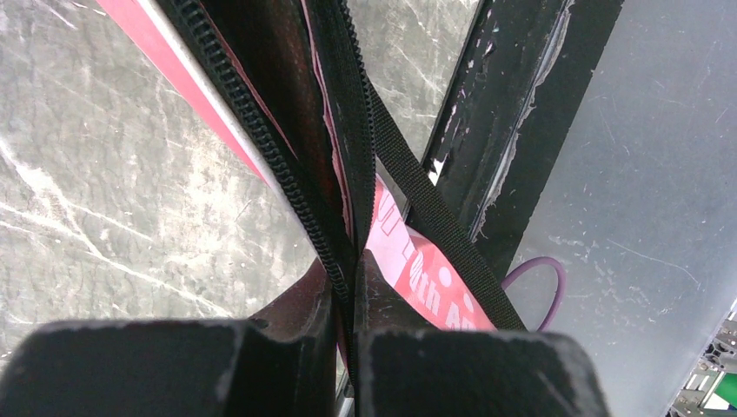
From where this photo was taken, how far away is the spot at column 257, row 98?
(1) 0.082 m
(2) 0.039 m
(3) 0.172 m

1

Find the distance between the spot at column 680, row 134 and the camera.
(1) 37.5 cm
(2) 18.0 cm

1

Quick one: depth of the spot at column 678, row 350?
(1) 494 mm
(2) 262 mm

1

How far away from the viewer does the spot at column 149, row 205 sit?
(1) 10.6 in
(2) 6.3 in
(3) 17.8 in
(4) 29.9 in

1

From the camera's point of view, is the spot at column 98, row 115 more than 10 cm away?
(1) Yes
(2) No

1

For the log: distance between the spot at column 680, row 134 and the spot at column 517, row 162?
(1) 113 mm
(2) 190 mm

2

